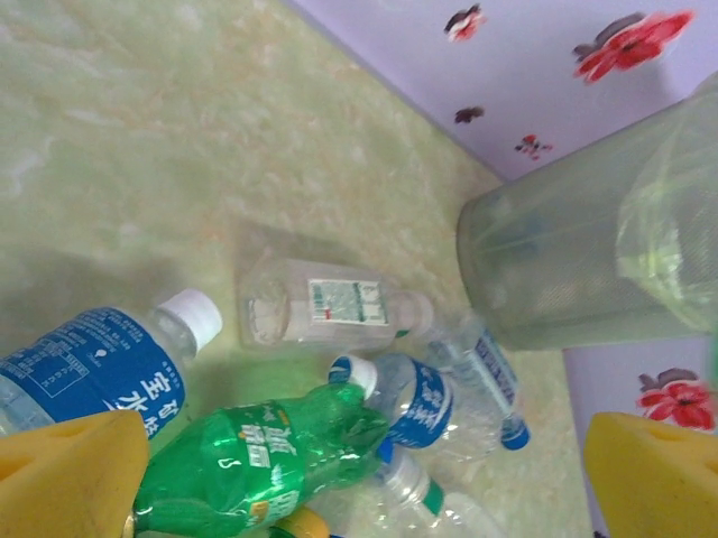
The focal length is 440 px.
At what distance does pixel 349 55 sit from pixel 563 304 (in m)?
0.357

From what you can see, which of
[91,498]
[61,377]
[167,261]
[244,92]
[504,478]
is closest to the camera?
[91,498]

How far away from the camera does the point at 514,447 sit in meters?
0.441

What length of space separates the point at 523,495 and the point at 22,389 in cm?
50.5

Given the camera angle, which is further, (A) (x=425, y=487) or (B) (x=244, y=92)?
(B) (x=244, y=92)

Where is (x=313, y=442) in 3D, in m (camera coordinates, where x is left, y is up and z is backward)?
(0.024, -0.092, -0.234)

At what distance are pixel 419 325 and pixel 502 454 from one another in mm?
228

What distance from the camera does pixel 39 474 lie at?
0.063 metres

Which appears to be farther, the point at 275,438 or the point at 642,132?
the point at 642,132

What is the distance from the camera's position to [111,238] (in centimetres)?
24.4

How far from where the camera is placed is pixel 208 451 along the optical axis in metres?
0.205

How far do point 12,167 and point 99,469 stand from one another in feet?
0.685

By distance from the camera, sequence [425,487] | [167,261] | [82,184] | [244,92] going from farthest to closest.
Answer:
[244,92] → [425,487] → [167,261] → [82,184]

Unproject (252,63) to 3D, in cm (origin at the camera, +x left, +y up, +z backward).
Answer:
(8.7, 16.9, -36.1)

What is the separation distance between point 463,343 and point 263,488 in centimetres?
22.9

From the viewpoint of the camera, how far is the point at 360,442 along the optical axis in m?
0.255

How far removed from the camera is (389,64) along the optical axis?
52.4cm

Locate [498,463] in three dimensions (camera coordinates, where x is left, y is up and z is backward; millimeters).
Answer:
(-151, -211, -474)

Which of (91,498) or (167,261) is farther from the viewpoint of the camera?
(167,261)

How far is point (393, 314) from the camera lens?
319mm

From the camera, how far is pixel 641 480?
74mm

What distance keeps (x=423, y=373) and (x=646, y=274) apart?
229mm

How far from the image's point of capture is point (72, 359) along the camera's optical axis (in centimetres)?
16.7
